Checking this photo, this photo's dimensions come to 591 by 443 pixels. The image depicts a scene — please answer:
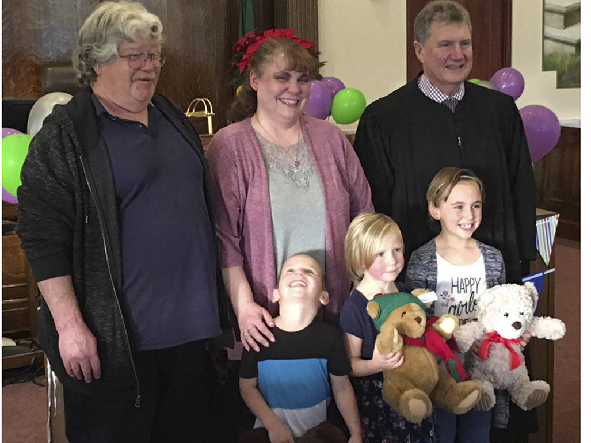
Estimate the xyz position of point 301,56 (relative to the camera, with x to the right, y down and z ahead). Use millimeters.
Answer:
(15, -420, 2039)

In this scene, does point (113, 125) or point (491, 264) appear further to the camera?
point (491, 264)

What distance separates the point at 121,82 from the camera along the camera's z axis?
1.82 metres

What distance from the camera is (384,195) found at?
7.67 ft

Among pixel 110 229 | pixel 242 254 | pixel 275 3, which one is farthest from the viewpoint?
pixel 275 3

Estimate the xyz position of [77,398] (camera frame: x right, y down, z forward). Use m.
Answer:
(-0.51, 0.42, 1.88)

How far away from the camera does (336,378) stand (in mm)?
2057

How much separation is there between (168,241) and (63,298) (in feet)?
0.87

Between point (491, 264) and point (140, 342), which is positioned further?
point (491, 264)

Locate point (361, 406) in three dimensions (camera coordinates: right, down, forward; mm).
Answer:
(178, 498, 2152)

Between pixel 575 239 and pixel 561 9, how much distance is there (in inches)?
87.3

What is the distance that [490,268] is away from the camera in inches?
89.2

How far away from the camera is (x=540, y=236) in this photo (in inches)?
107

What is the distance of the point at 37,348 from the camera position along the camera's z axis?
3.94 metres

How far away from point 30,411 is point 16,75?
11.4 ft

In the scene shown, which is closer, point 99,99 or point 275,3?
point 99,99

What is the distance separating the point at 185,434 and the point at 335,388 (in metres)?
0.40

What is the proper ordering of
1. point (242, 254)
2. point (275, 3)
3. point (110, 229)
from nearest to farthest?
point (110, 229) → point (242, 254) → point (275, 3)

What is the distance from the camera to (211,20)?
6.50 m

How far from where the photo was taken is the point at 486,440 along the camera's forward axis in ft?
7.65

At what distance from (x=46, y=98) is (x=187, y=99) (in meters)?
3.92

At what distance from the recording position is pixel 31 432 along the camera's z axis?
10.7ft

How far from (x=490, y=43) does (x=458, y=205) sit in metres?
5.28
